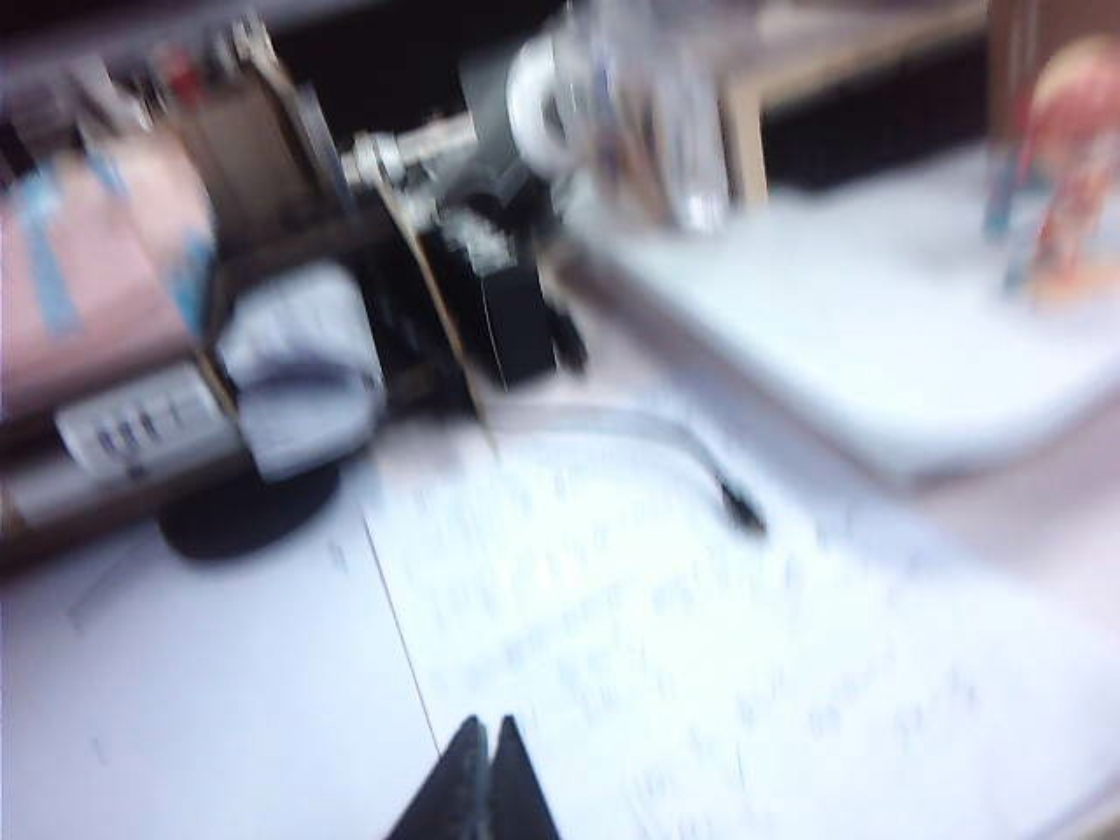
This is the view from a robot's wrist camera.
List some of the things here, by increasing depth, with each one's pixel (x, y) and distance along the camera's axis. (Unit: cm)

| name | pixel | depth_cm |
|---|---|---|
| white paper sheet | [665, 669] | 30.4 |
| colourful figurine | [1073, 116] | 31.6 |
| white paper sheet | [153, 692] | 36.6 |
| white board | [879, 310] | 37.7 |
| pink bag | [105, 254] | 39.4 |
| clear plastic container | [637, 100] | 47.7 |
| white tape roll | [532, 81] | 55.2 |

